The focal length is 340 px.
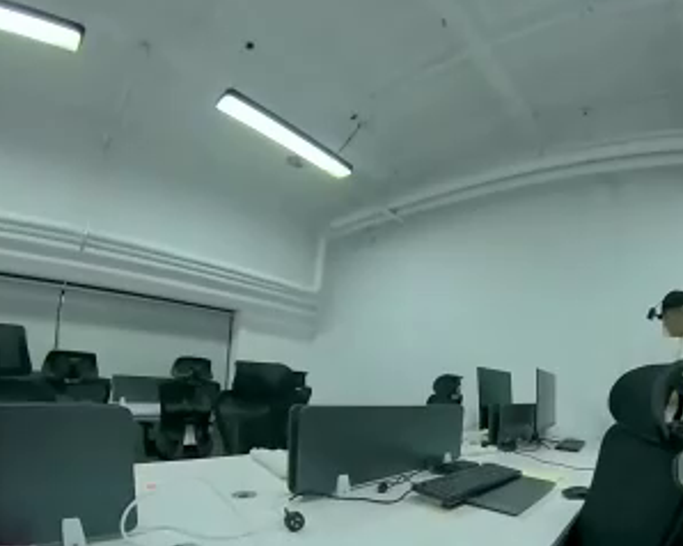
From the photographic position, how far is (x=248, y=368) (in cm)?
170.3

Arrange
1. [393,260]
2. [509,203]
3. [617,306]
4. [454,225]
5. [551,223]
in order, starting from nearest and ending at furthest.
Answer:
[617,306] < [551,223] < [509,203] < [454,225] < [393,260]

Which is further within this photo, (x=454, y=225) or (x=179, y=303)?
(x=179, y=303)

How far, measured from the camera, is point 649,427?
0.430m

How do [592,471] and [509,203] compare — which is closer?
[592,471]

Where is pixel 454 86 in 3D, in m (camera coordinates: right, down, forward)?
(0.800, -1.531, 2.696)

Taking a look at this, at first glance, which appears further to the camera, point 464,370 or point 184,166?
point 184,166

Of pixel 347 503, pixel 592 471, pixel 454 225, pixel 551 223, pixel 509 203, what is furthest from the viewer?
pixel 454 225

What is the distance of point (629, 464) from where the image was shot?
1.487ft

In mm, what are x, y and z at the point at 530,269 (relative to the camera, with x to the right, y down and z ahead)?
(1499, -99, 2587)

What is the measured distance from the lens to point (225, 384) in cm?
385.1

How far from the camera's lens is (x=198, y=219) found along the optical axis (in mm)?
3444

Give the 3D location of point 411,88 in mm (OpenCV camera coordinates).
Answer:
(484, -1515, 2822)

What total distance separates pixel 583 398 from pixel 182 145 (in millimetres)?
4016

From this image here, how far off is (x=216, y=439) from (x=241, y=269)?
1.567 metres

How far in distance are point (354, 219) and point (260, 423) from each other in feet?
8.977

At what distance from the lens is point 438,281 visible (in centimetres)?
321.8

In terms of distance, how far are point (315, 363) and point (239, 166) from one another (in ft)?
7.513

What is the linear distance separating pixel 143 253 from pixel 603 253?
3693 millimetres

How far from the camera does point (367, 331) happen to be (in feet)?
12.056

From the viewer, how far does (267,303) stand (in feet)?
13.018

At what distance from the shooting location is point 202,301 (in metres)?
3.793

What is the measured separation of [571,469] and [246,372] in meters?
1.559
